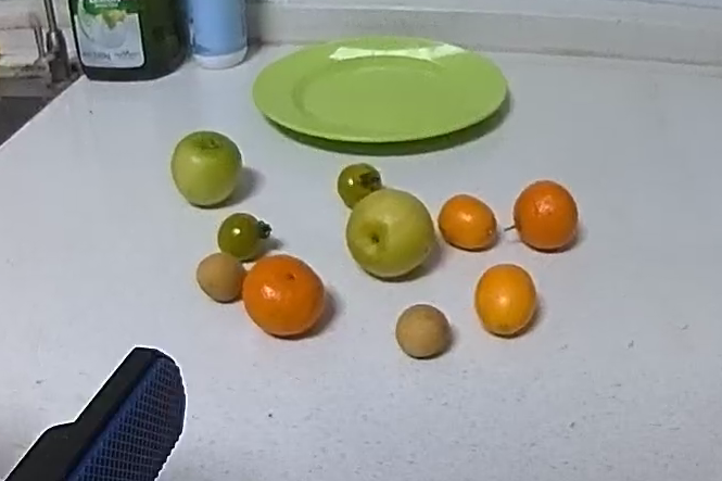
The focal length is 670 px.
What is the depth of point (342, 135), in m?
0.50
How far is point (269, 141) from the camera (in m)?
0.52
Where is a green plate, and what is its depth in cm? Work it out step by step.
Position in the image: (354, 89)
Edge pixels: (253, 91), (506, 91)
Apparent size = 506 - 253 = 253 px
True size ≈ 22.0 cm
Distance from the camera = focal length * true size / apparent size = 670 * 22.0 / 253 = 58.3 cm
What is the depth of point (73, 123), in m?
0.54
